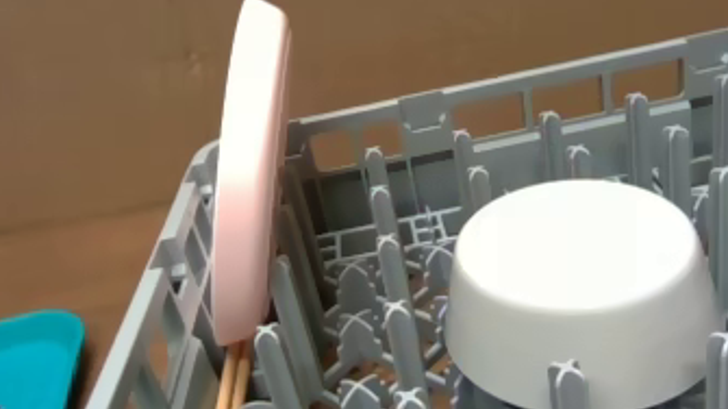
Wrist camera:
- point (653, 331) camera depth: 0.26 m
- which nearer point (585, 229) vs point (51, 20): Point (585, 229)
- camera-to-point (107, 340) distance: 0.46 m
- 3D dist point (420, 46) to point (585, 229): 0.36 m
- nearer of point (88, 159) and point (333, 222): Point (333, 222)
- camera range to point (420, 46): 0.61 m
